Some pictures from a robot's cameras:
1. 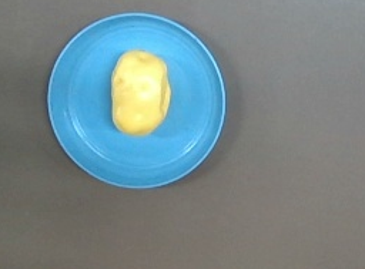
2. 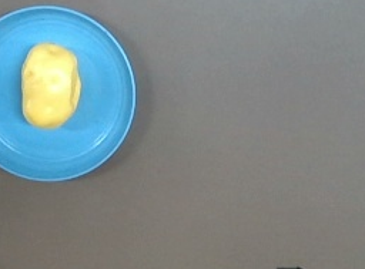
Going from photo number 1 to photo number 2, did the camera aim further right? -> yes
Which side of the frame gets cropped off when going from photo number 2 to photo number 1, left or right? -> right
